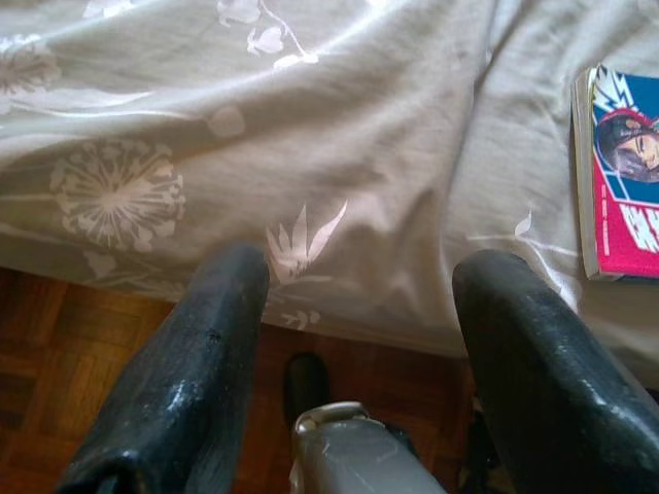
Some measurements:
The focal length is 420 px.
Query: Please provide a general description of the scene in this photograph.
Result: Two dark gripper fingers extend over a bed or similar surface covered in beige fabric with a pale floral and leaf pattern. A thick paperback with a colourful illustrated cover lies at the right edge. A brown wooden parquet floor is visible below.
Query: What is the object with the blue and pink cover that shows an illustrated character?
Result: It is a thick paperback book, which resembles a comic.
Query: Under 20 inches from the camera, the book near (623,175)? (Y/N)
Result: Y
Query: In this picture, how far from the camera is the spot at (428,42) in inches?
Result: 11.1
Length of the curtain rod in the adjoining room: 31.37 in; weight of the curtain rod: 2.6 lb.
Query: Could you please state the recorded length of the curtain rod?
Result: 31.37 in
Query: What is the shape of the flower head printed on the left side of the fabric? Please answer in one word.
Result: Round
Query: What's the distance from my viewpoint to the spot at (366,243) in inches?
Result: 10.9
